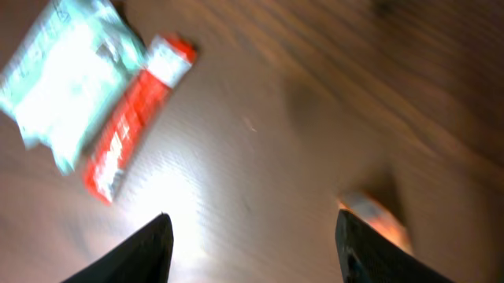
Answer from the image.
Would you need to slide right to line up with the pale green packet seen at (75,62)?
no
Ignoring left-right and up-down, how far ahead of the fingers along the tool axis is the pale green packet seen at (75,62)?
Something like 128 millimetres.
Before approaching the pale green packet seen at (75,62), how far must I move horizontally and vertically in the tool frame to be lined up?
Move 134 millimetres left and 45 millimetres up.
